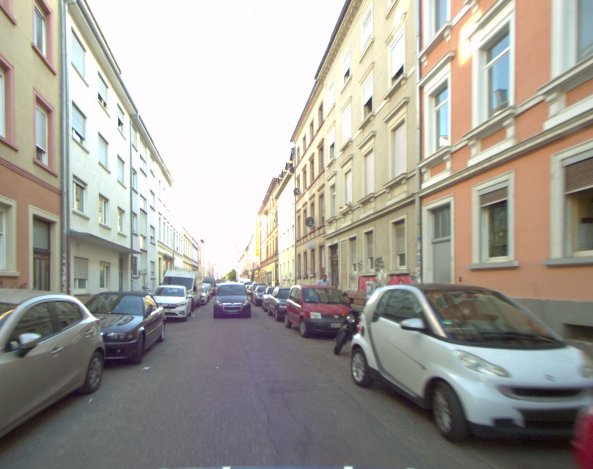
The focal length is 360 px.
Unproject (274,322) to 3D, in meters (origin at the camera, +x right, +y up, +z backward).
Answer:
(-0.98, -3.70, -14.83)

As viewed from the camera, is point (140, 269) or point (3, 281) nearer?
point (3, 281)

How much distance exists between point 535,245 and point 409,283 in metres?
5.16

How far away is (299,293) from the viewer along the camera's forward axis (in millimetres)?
11321

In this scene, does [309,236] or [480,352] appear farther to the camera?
[309,236]

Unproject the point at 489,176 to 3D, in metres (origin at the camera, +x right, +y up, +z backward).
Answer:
(4.37, 1.26, -9.86)

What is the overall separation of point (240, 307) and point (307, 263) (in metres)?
13.3

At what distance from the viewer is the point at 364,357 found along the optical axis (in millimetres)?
5203

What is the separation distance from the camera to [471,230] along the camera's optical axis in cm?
1035

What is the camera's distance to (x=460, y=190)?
1085cm

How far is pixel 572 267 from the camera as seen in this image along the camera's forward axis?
7.50 metres

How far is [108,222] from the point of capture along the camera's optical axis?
16.1m

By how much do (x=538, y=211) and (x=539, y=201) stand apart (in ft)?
0.58

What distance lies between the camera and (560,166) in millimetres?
8047

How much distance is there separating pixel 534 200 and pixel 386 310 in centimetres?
515

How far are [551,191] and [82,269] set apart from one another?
545 inches

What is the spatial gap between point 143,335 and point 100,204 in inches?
476

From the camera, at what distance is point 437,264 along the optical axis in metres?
12.1

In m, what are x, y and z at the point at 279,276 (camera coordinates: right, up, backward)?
(-2.35, -5.18, -43.61)

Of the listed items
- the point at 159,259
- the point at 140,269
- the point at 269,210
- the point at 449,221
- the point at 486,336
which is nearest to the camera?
the point at 486,336

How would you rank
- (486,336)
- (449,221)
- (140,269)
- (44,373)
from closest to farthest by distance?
(44,373) → (486,336) → (449,221) → (140,269)

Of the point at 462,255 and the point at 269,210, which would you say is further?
the point at 269,210

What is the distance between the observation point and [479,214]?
10.1 meters
